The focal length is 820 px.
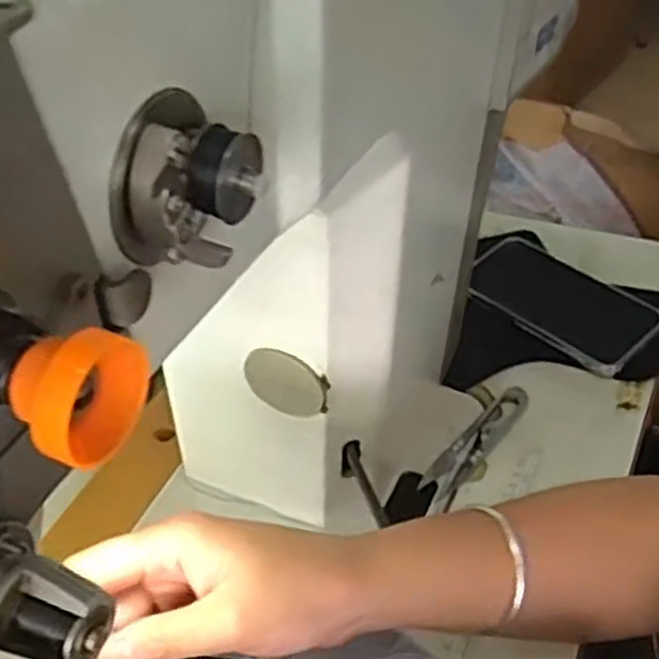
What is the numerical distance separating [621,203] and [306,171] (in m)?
1.16

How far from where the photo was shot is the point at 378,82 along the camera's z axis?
43.1 cm

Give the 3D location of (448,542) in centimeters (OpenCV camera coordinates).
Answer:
(5.5, 9.8, 37.1)

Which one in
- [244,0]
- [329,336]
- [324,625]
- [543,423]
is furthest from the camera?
[543,423]

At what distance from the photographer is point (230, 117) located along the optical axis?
0.21 m

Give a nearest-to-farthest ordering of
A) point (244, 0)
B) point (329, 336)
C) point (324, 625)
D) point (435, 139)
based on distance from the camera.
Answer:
1. point (244, 0)
2. point (324, 625)
3. point (329, 336)
4. point (435, 139)

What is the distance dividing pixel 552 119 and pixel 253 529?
106.4 centimetres

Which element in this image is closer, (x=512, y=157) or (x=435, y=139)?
(x=435, y=139)

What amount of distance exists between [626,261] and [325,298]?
41.4 cm

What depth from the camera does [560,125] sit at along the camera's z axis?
4.149 feet

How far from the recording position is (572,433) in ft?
1.90

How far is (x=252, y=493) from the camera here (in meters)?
0.54

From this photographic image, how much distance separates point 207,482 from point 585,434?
0.881 ft

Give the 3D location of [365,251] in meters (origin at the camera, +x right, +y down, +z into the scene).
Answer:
(0.017, -0.034, 0.373)

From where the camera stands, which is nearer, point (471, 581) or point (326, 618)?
point (326, 618)

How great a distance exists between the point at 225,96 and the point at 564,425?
0.44m

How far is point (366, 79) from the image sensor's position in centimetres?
42.6

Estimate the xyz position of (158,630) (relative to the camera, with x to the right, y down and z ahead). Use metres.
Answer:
(-0.067, 0.118, 0.319)

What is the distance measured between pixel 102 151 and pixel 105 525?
456 mm

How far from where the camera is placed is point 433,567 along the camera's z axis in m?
0.36

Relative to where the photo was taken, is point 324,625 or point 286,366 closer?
point 324,625

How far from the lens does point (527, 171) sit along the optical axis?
1309 mm

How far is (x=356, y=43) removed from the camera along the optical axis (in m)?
0.41
